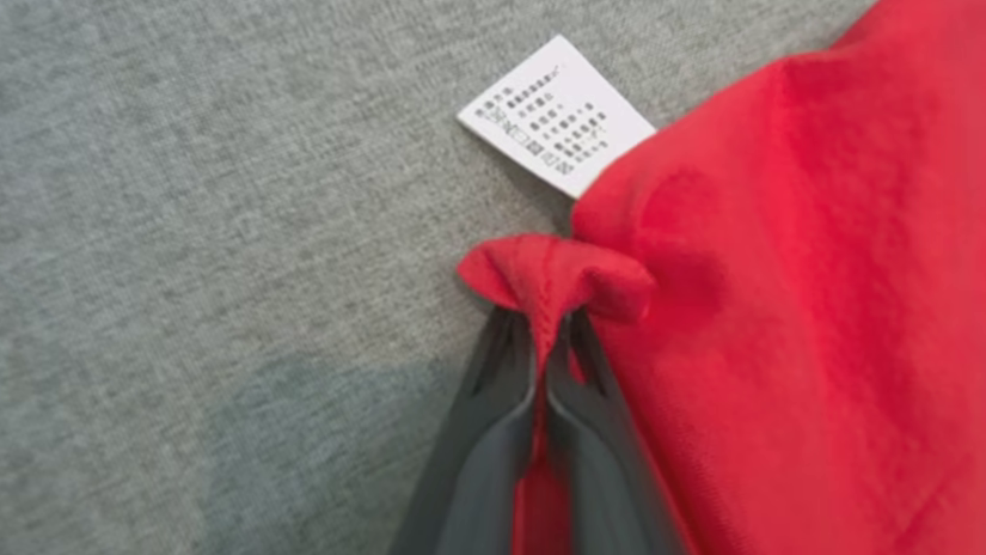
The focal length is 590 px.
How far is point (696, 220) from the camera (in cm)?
10.3
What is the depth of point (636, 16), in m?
0.112
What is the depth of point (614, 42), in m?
0.110
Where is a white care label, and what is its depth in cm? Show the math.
Pixel: (556, 115)
Endpoints: (507, 74), (602, 171)
Size in the image = √((602 − 507)² + (171 − 74)²) = 136 px
Real size ≈ 2.4 cm
Depth = focal length × real size ÷ size in the image = 590 × 2.4 ÷ 136 = 10.4 cm
